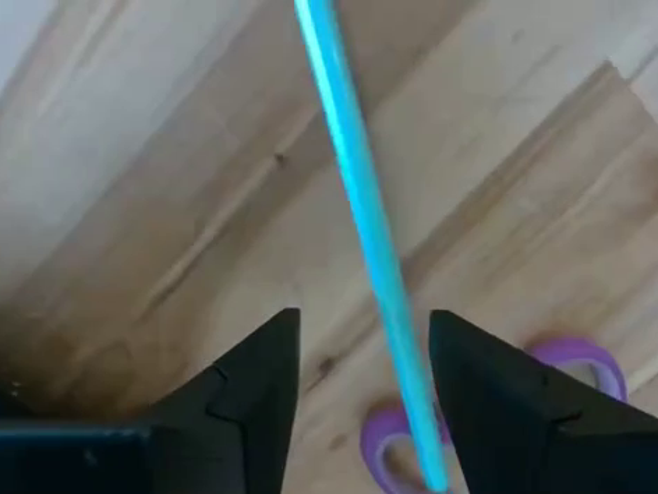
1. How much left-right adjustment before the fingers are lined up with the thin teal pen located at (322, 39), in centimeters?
1.2 centimeters to the left
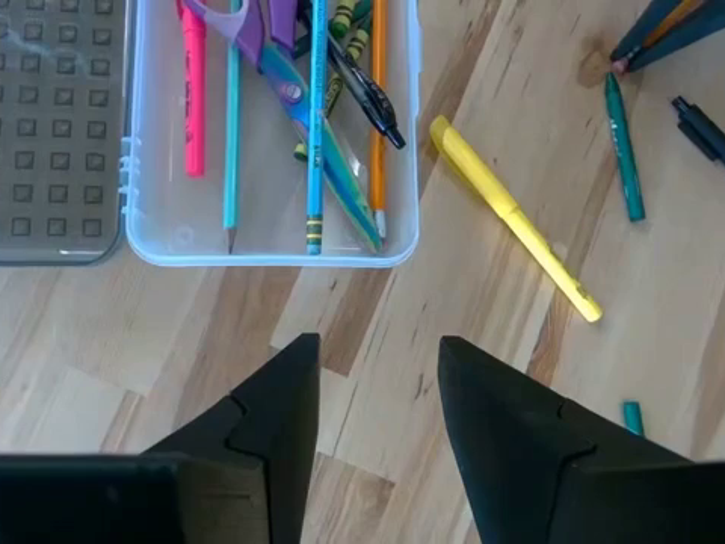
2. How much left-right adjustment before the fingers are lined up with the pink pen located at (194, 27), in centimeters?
8.9 centimeters to the left
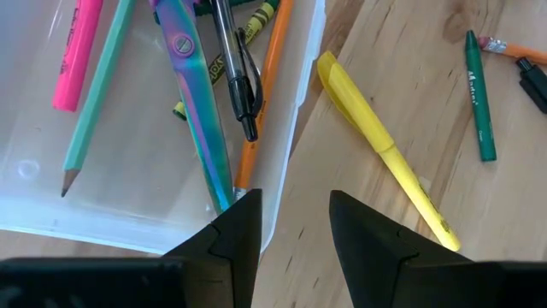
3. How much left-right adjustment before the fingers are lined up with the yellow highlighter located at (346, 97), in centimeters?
2.9 centimeters to the right
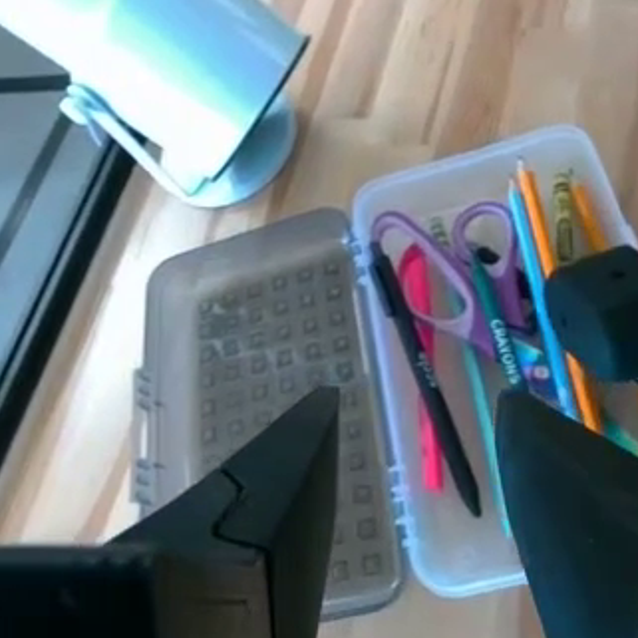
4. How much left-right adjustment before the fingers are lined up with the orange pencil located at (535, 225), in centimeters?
7.3 centimeters to the right
